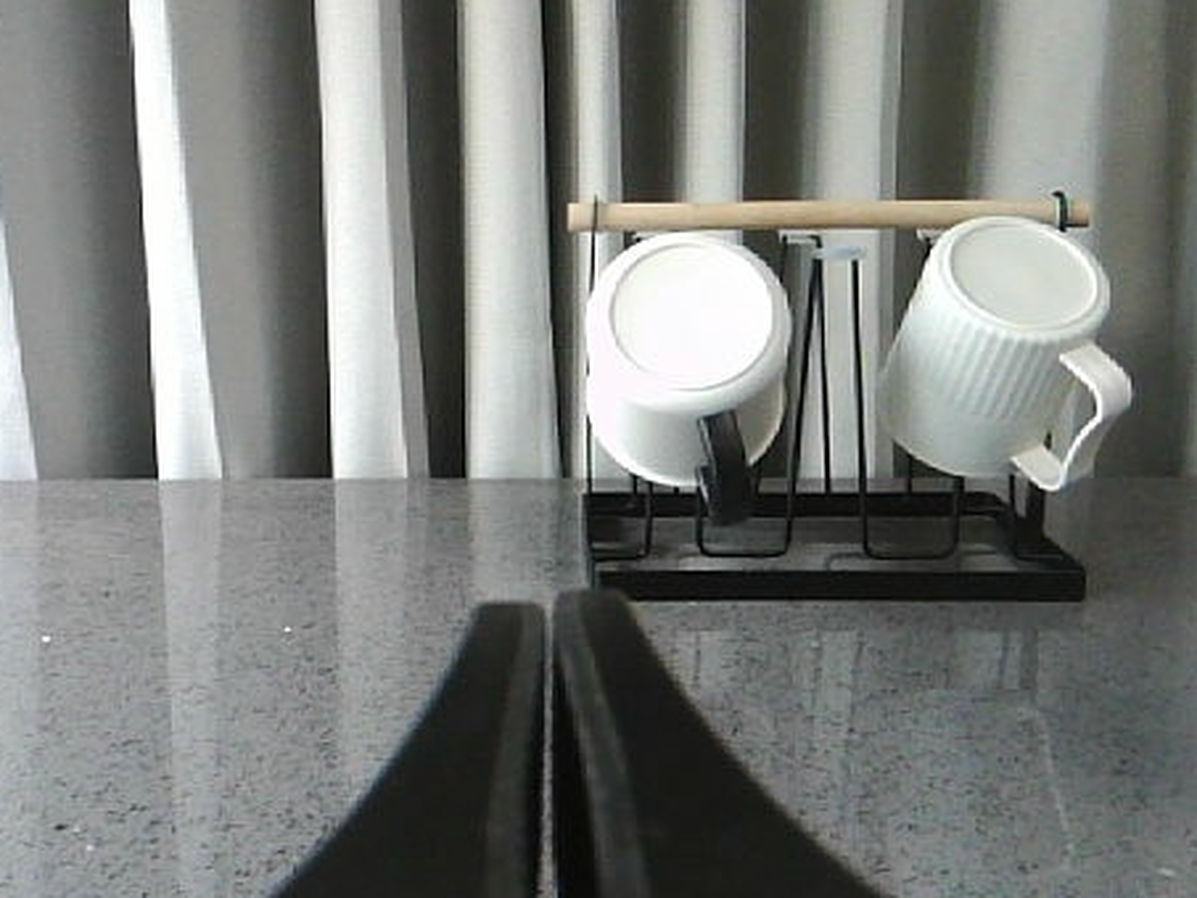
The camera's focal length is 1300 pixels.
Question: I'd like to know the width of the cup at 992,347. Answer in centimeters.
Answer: 9.7

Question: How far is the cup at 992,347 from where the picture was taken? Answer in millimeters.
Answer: 549

